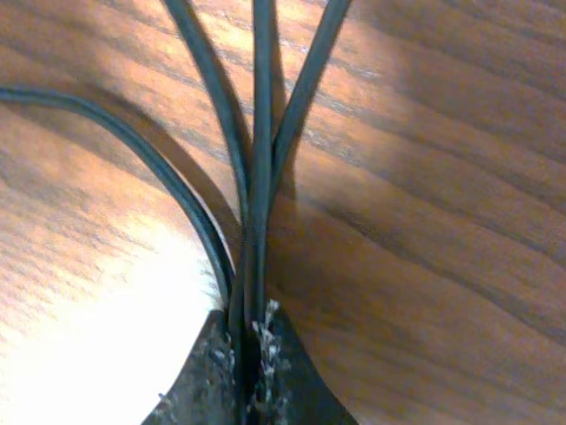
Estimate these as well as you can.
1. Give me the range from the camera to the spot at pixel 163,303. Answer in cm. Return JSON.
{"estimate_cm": 10.0}
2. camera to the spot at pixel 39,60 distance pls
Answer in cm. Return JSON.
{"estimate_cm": 10.3}
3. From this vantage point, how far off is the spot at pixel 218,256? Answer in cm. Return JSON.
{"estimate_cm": 9.7}
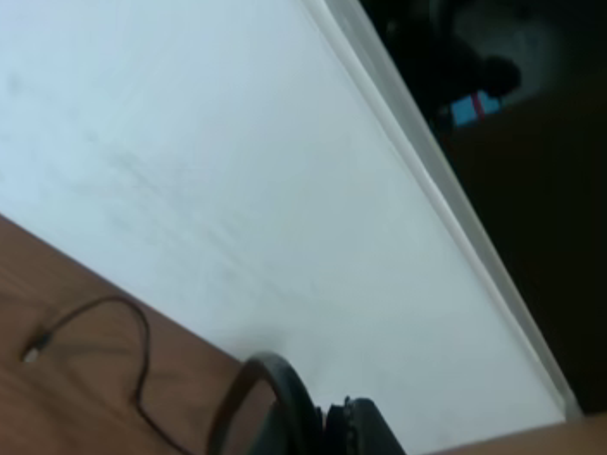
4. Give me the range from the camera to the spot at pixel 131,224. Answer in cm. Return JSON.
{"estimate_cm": 55.7}
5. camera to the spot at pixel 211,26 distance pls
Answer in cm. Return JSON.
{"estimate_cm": 39.9}
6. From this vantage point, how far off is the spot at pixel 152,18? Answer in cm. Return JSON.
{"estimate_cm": 39.0}
